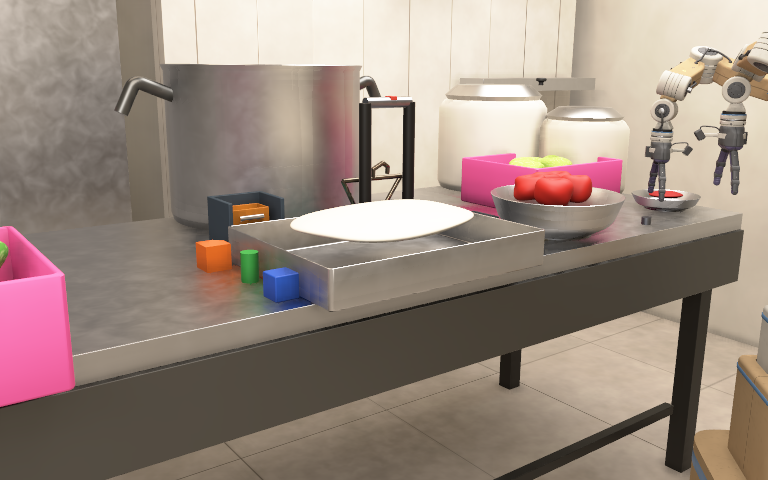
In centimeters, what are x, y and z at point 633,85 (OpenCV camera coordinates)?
(129.1, -80.0, 374.7)

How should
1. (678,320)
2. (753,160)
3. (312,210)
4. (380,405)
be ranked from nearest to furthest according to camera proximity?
(312,210) → (380,405) → (753,160) → (678,320)

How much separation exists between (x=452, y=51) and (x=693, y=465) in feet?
6.861

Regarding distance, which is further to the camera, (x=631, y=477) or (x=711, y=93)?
(x=711, y=93)

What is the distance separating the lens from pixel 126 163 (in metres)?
2.571

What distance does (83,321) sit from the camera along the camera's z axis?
1.212m

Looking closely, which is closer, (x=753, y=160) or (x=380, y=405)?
(x=380, y=405)

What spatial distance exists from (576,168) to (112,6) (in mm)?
1622

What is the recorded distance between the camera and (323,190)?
190.1cm

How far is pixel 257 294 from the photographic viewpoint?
136.2 cm

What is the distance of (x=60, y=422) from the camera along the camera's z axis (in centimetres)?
106.7

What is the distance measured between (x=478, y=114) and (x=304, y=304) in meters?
1.305

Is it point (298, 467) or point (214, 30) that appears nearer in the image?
point (298, 467)

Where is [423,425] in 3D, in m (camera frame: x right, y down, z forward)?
(0.144, 0.675, 2.635)

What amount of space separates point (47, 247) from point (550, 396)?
6.438ft

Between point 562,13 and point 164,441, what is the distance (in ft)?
10.813

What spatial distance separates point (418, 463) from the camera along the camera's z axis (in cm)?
238.2

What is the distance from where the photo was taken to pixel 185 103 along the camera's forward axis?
1.836m

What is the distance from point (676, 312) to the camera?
3720mm

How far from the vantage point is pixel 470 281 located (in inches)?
60.42

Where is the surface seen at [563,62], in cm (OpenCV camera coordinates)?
(96.1, -95.0, 387.5)

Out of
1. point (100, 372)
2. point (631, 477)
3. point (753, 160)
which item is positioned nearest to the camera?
point (100, 372)

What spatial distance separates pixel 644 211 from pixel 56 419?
5.659ft
